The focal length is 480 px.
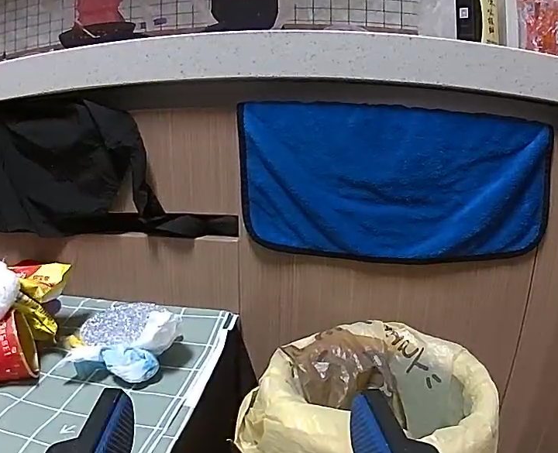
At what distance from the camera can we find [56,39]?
3.631 feet

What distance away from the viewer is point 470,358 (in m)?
0.463

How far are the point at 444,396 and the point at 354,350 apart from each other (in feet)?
0.362

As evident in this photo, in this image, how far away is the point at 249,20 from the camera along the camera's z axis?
104.4 centimetres

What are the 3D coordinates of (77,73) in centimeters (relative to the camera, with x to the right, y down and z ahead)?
(-23.7, -18.9, 51.9)

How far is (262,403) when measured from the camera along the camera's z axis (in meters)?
0.409

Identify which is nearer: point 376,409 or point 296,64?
point 376,409

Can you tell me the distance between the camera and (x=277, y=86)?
0.518 metres

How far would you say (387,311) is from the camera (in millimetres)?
562

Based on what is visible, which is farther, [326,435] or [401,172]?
[401,172]

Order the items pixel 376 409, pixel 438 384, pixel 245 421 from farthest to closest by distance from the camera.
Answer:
1. pixel 438 384
2. pixel 245 421
3. pixel 376 409

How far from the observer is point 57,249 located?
605mm

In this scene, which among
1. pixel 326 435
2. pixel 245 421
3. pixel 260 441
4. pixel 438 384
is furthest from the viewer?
pixel 438 384

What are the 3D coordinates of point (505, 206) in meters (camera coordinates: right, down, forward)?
(0.259, -0.028, 0.502)

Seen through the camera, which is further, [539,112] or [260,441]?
[539,112]

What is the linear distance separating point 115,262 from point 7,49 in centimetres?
94.7

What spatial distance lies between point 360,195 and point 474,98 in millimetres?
174

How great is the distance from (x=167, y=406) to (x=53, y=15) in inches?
44.54

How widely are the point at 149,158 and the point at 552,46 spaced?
2.150 feet

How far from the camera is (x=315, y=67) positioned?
0.488m

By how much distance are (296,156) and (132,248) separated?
240 mm

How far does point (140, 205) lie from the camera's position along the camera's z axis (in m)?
0.545

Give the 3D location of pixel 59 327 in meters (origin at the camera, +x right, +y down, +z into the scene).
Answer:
(-0.266, 0.120, 0.526)
